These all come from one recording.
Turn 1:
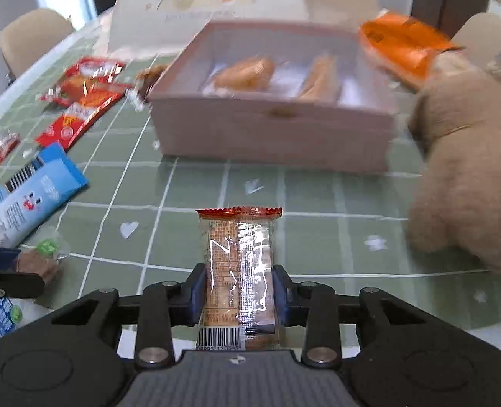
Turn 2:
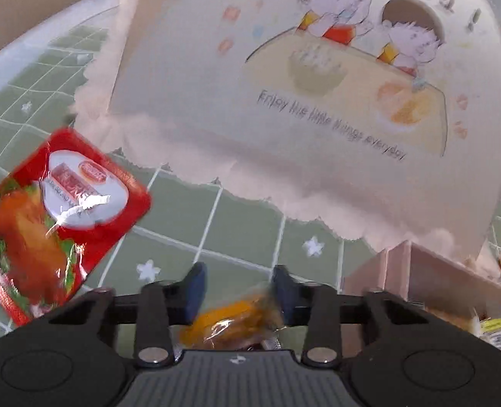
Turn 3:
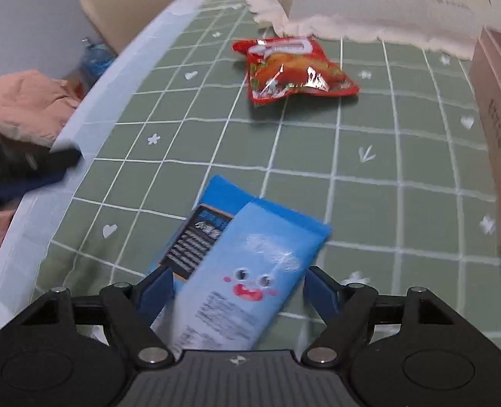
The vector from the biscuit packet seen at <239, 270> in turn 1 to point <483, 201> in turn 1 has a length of 13.3 cm.
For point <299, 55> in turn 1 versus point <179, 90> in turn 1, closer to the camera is point <179, 90> in turn 1.
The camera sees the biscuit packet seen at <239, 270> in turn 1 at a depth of 12.7 cm.
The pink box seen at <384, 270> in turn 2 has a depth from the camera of 14.0 cm.
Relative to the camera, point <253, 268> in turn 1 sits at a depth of 12.8 cm.
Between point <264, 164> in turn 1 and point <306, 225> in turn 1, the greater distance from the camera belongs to point <264, 164> in turn 1.
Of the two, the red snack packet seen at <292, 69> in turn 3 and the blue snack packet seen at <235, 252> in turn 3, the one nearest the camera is the blue snack packet.
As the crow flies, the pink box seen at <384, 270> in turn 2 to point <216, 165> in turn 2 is 13.9 cm.
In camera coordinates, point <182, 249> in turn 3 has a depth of 17.9 cm.
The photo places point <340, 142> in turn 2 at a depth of 20.1 cm.
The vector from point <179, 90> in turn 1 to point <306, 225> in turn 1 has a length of 17.8 cm.
